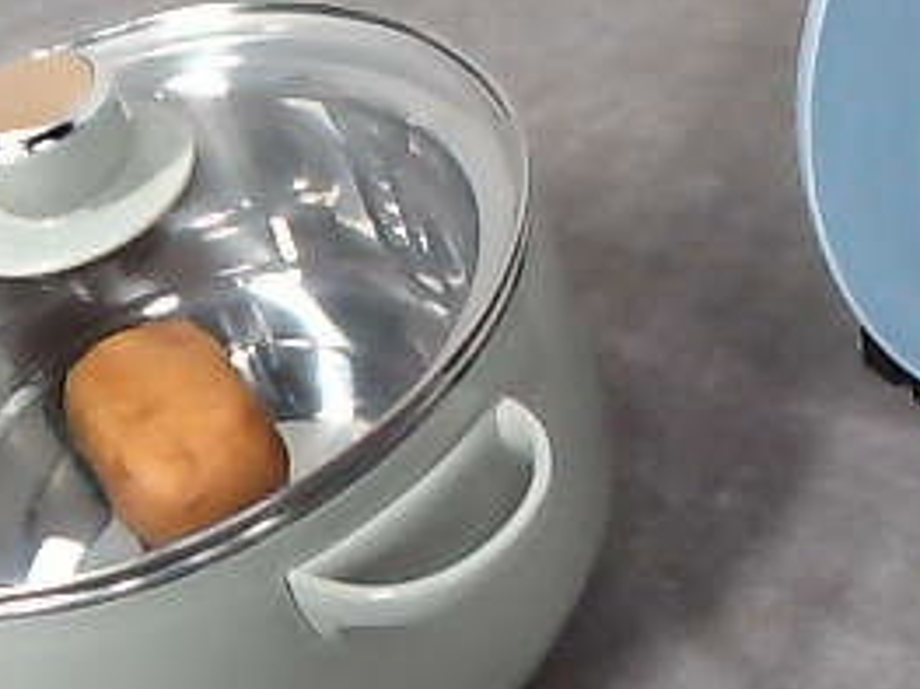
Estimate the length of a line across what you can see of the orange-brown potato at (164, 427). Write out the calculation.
True size ≈ 5.0 cm
Opposite edges: (94, 467), (244, 383)
Size in the image = √((244 − 94)² + (467 − 383)²) = 172 px
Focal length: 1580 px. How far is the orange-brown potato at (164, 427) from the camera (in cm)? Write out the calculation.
Depth = focal length × true size ÷ size in the image = 1580 × 5.0 ÷ 172 = 45.9 cm
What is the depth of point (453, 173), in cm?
45.9
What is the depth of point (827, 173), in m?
0.430
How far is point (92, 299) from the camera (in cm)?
53.1
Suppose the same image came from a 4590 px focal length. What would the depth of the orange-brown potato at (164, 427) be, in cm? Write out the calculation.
Depth = focal length × true size ÷ size in the image = 4590 × 5.0 ÷ 172 = 133.4 cm
